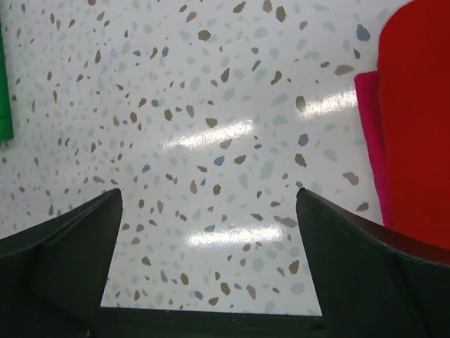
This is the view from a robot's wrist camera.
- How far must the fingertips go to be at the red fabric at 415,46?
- roughly 21 cm
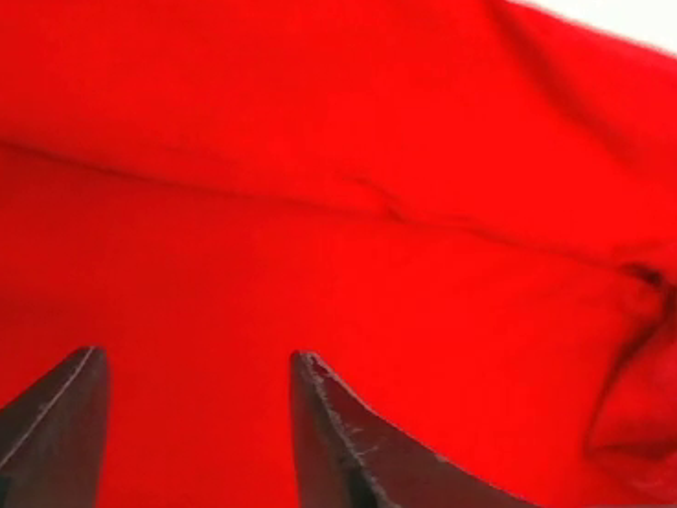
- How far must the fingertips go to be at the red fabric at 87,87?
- roughly 10 cm
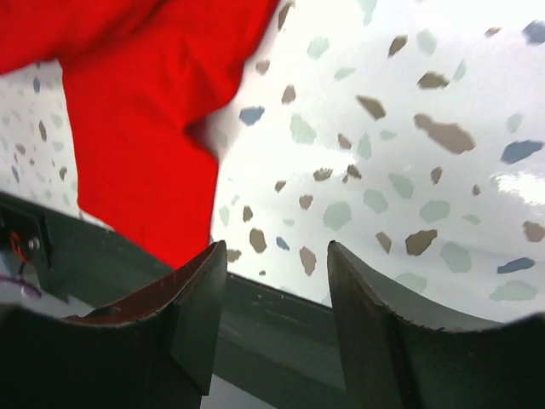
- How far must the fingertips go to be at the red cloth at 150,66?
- roughly 18 cm
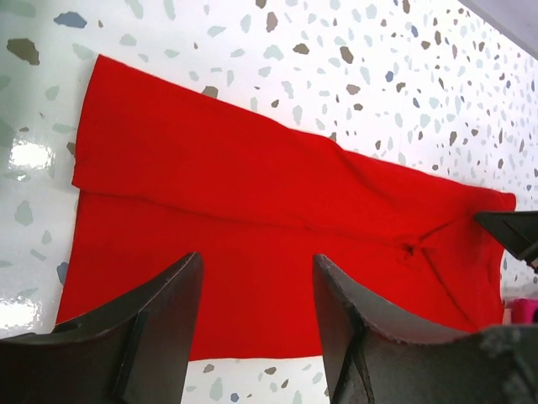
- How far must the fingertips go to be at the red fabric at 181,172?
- roughly 15 cm
